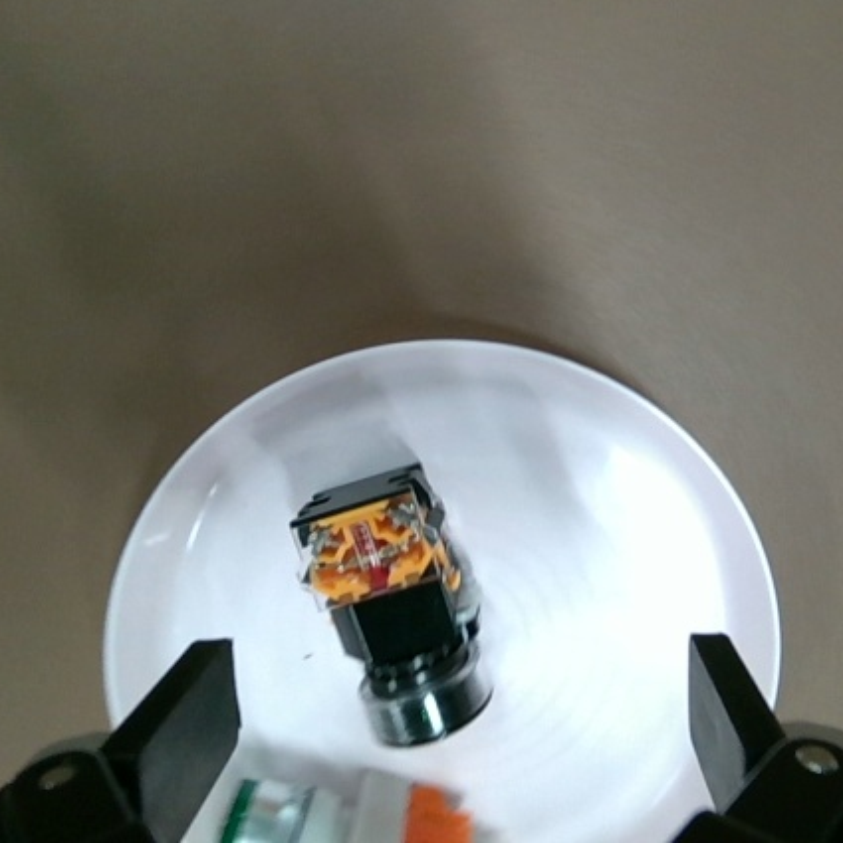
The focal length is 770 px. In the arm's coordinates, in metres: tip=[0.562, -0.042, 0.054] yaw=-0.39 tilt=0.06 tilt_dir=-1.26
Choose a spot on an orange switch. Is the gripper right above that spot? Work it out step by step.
Orange switch: at (387, 596)
Going straight down, the gripper lands at: (464, 553)
Gap right in the image ≈ -0.019 m
Gap up in the image ≈ -0.003 m
Image right, in the arm's axes = (cos(yaw), sin(yaw)) = (cos(-0.39), sin(-0.39)) = (0.925, -0.380)
Image up, in the arm's axes = (-sin(yaw), cos(yaw)) = (0.380, 0.925)
Move = gap right · image right + gap up · image up = -0.019 · (0.925, -0.380) + (-0.003) · (0.380, 0.925) = (-0.019, 0.004) m
Target = tip + move = (0.562, -0.042) + (-0.019, 0.004) = (0.543, -0.038) m
Distance to move = √((-0.019)² + 0.004²) = 0.019 m
Lined up (within 0.02 m)? 0.019 < 0.02, so yes
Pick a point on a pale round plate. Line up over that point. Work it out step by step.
Pale round plate: at (627, 486)
Going straight down, the gripper lands at: (464, 553)
Gap right in the image ≈ 0.047 m
Gap up in the image ≈ 0.017 m
Image right, in the arm's axes = (cos(yaw), sin(yaw)) = (cos(-0.39), sin(-0.39)) = (0.925, -0.380)
Image up, in the arm's axes = (-sin(yaw), cos(yaw)) = (0.380, 0.925)
Move = gap right · image right + gap up · image up = 0.047 · (0.925, -0.380) + 0.017 · (0.380, 0.925) = (0.050, -0.002) m
Target = tip + move = (0.562, -0.042) + (0.050, -0.002) = (0.612, -0.044) m
Distance to move = √(0.050² + (-0.002)²) = 0.050 m
Lined up before the move (within 0.02 m)? 0.050 ≥ 0.02, so no
